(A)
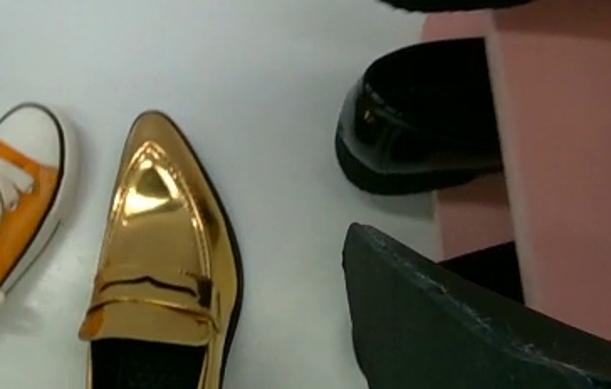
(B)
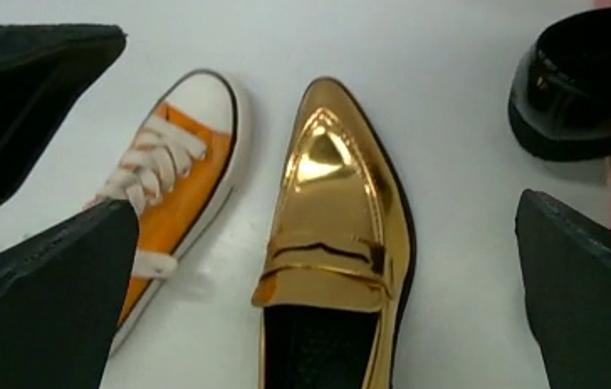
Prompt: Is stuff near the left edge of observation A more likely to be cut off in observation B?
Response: no

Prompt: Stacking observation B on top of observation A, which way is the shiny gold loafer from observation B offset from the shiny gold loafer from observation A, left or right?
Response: right

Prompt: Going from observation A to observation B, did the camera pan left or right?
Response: left

